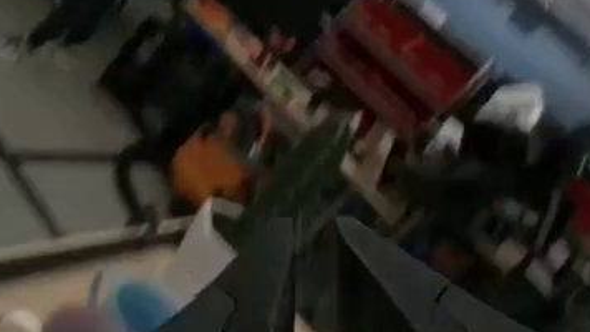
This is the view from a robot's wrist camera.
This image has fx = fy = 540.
In this picture, how far from the camera is the spot at pixel (569,39)?
=> about 4.19 m
Does the spot at pixel (589,9) lie farther from the camera than the spot at pixel (261,57)?
=> yes
At what distance from the camera does the spot at pixel (337,2) appear?
=> about 3.75 m
Report the depth value at the spot at pixel (53,307).
=> about 0.59 m
Between the spot at pixel (111,40) and the spot at pixel (163,60), which is at greater depth?
=> the spot at pixel (111,40)
Tell me how far it is between the spot at pixel (337,2) and the spot at pixel (53,307).
=> about 3.46 m
